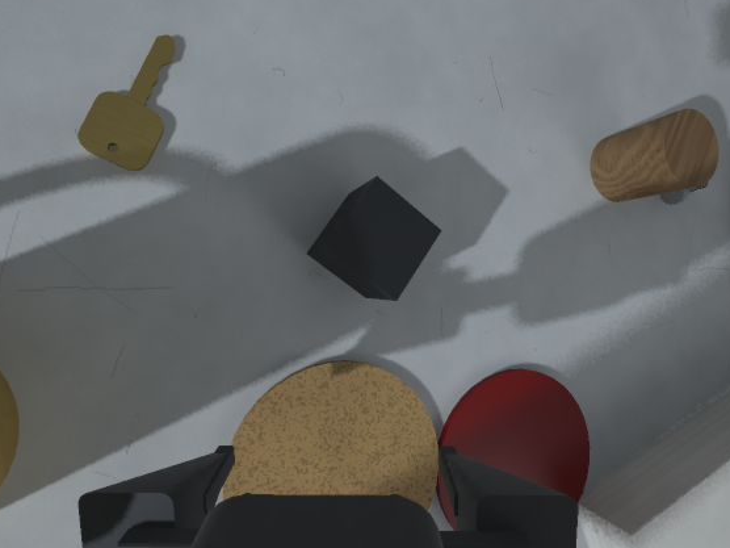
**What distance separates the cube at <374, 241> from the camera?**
Approximately 6.7 in

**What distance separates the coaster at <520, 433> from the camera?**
Approximately 9.2 in

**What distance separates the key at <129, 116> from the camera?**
Approximately 6.7 in

